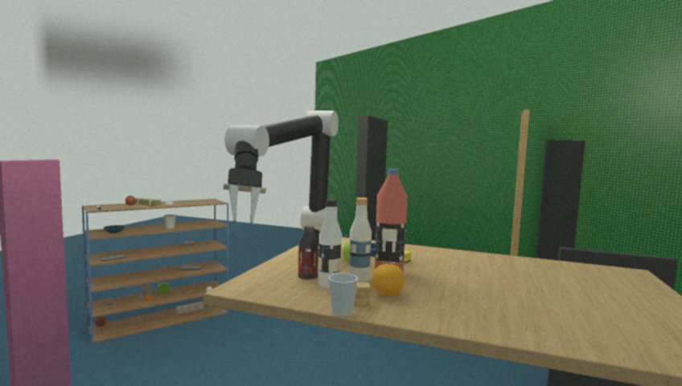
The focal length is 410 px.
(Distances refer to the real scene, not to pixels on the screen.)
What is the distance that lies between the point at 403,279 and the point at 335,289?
210mm

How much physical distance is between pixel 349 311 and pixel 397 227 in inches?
13.86

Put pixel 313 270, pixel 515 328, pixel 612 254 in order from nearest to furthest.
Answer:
1. pixel 515 328
2. pixel 313 270
3. pixel 612 254

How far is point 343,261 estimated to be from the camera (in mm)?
1348

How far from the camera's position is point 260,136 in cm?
113.0

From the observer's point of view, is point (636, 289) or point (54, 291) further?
point (54, 291)

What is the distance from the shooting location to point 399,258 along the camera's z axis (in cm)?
121.5

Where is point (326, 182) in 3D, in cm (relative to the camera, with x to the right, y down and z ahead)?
(-5.0, -3.7, 140.2)

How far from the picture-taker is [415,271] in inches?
49.91

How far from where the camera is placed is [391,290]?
3.353ft

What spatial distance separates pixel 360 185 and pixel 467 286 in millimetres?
1756

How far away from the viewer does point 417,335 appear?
86.0 cm

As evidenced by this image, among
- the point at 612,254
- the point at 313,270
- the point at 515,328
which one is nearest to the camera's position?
the point at 515,328

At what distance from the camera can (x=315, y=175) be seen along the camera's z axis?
4.562 ft

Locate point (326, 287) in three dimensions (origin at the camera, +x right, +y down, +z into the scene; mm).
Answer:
(-40, 251, 1101)

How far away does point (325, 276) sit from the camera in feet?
3.603

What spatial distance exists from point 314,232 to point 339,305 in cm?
51.0

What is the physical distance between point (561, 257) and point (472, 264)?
2.939 ft

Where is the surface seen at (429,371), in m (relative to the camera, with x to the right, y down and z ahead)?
(0.508, 1.018, 2.368)

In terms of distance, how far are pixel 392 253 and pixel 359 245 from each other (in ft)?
0.395

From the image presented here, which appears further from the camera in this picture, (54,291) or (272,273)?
(54,291)

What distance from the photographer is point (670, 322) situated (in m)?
0.939
